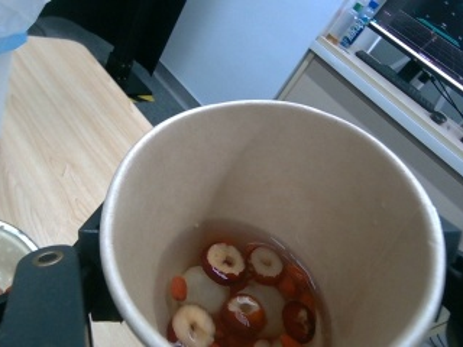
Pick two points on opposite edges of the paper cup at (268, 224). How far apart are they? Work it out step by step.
Real span ~ 7.3 cm
Opposite edges: (100, 224), (439, 224)
Apparent span = 439 - 100 = 339 px
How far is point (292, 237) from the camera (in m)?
0.13
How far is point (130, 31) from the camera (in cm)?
147.7
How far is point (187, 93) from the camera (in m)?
1.84
